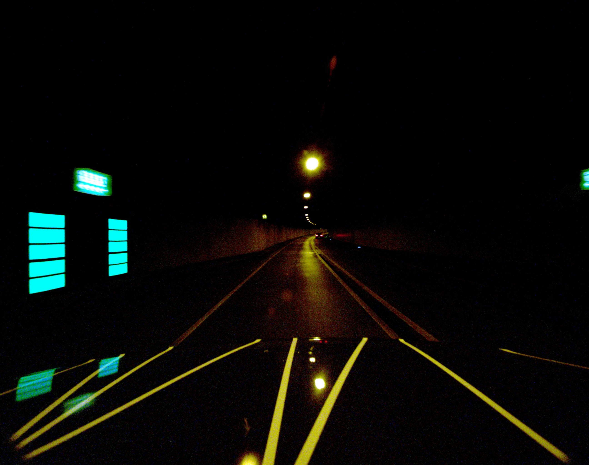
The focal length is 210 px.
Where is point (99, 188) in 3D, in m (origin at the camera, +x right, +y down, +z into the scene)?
(-5.07, -1.20, 5.34)

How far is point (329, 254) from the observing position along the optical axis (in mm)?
14622

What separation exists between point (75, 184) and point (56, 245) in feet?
5.33

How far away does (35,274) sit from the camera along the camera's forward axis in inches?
177

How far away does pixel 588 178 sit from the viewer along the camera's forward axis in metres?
5.81

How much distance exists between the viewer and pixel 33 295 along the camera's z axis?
14.5 ft

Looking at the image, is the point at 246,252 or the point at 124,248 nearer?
the point at 124,248

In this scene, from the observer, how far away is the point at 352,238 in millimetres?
25678

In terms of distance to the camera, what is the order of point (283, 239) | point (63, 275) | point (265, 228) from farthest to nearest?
point (283, 239), point (265, 228), point (63, 275)

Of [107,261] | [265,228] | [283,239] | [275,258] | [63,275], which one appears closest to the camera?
[63,275]

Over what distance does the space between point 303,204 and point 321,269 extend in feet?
53.6

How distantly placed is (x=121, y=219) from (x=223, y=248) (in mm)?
5826

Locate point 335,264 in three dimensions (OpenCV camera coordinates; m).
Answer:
(1.98, 1.46, 10.31)

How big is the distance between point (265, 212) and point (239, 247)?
630cm

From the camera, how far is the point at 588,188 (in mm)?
5804

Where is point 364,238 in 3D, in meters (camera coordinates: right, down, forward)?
(6.84, 0.40, 20.62)

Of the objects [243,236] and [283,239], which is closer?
[243,236]

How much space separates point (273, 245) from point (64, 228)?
19.8 metres

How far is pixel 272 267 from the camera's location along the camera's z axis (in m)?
10.6

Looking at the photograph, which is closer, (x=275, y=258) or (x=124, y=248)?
(x=124, y=248)

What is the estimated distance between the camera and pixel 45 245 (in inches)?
184

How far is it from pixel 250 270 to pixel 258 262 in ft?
8.56

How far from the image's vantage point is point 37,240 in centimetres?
448
